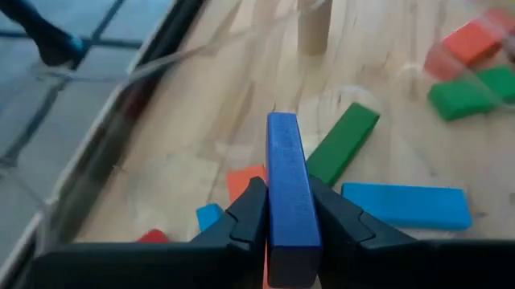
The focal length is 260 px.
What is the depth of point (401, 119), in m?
0.216
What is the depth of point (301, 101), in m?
0.237
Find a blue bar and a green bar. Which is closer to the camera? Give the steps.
Blue bar: pixel (295, 242), depth ≈ 7.0 cm
Green bar: pixel (331, 156), depth ≈ 19.0 cm
Compare the depths: 7.0 < 19.0
Closer: blue bar
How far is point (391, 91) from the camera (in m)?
0.230
